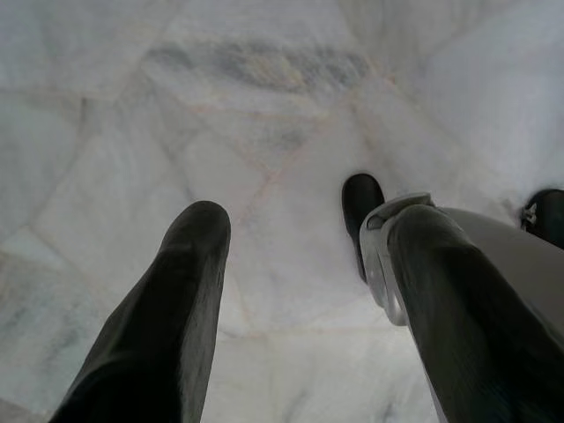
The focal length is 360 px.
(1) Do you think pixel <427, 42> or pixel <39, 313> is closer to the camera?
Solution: Pixel <427, 42>
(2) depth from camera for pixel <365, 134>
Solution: About 0.608 meters
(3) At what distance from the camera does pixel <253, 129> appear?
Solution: About 0.628 meters
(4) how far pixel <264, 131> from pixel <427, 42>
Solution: About 0.304 meters
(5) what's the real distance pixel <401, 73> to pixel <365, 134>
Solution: About 0.114 meters
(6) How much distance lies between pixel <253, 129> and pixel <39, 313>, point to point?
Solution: About 0.567 meters
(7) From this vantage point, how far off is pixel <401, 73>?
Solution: About 0.591 meters
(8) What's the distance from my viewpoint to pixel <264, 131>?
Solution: About 0.626 meters
